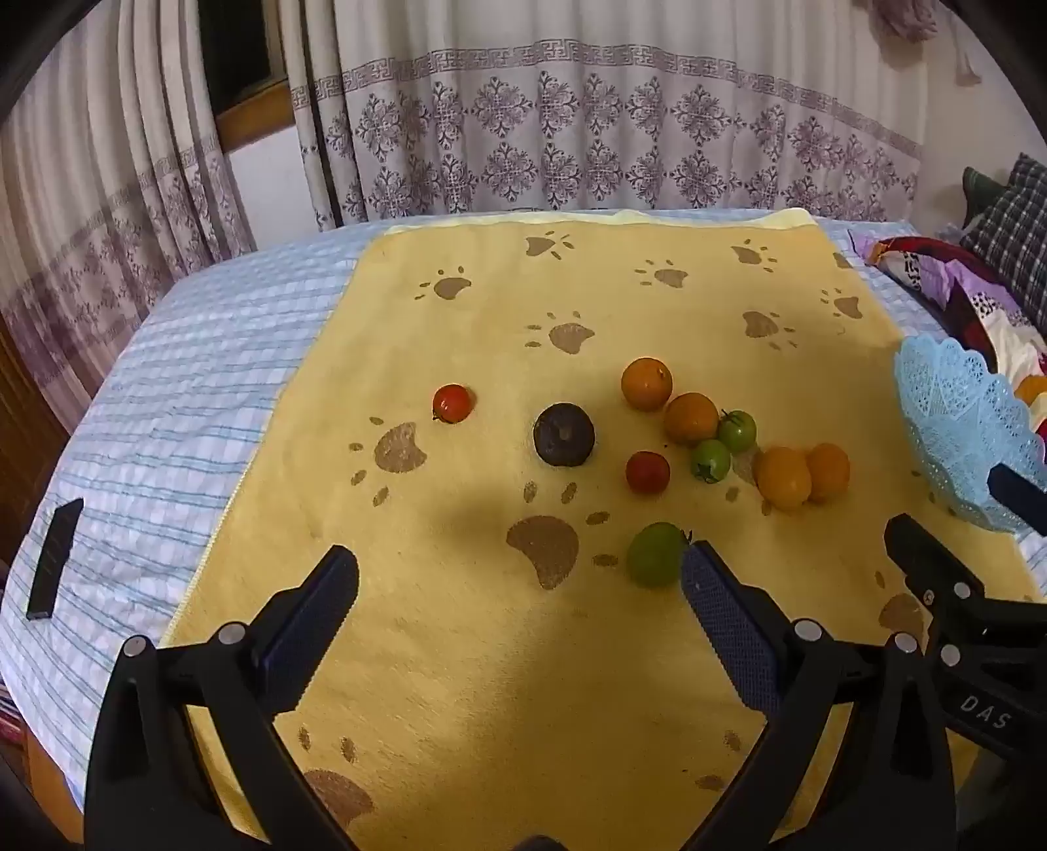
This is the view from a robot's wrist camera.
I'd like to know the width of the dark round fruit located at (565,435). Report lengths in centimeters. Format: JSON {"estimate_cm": 3.8}
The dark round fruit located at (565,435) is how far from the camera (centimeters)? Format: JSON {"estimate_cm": 24.7}
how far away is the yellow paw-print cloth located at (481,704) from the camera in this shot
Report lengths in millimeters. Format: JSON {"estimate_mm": 164}
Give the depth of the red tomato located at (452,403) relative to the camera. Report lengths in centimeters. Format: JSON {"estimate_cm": 27.4}
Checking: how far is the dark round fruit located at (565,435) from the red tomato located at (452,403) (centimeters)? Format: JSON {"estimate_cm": 8.2}
